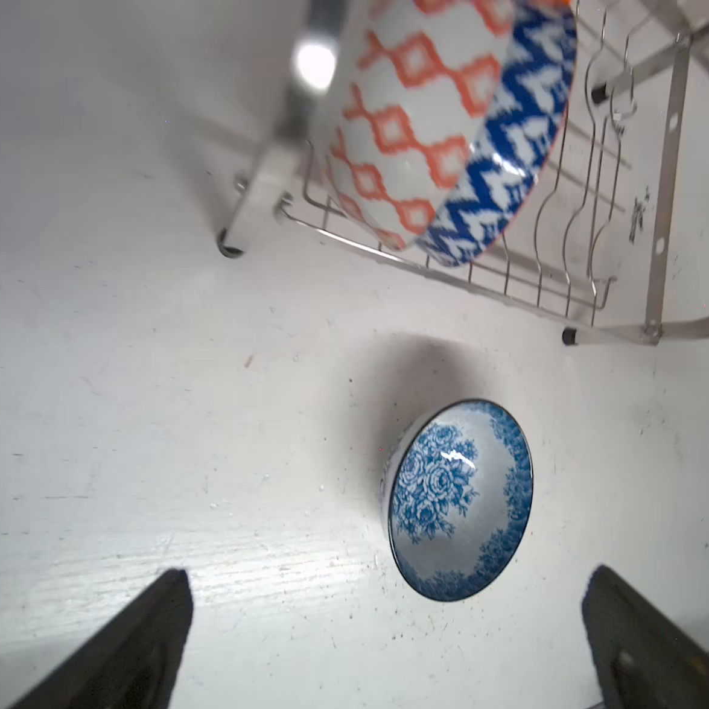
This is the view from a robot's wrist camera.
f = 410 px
Measured along the approach axis, the fingertips are short of the blue-white floral bowl at pixel [457, 473] by 17cm.
To be in line with the blue-white floral bowl at pixel [457, 473], the fingertips should slide 6cm to the right.
